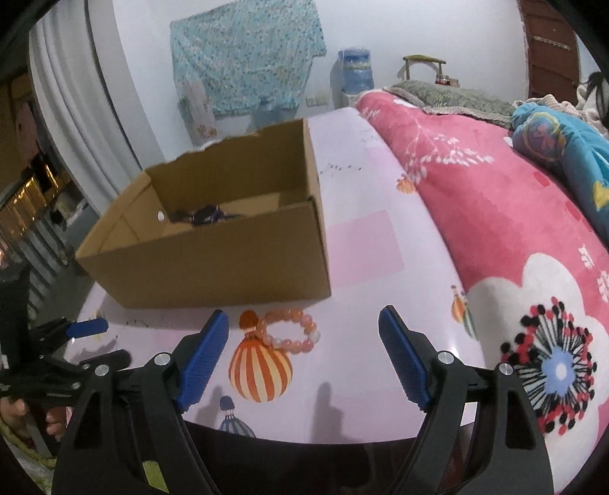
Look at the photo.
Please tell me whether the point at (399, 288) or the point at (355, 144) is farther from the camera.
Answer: the point at (355, 144)
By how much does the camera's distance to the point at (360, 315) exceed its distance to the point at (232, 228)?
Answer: 1.7 inches
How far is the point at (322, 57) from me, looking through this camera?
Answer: 56.4 inches
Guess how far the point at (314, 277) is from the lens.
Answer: 7.9 inches
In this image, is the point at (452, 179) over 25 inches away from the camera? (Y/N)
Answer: N
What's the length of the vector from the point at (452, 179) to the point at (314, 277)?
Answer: 9.2 inches
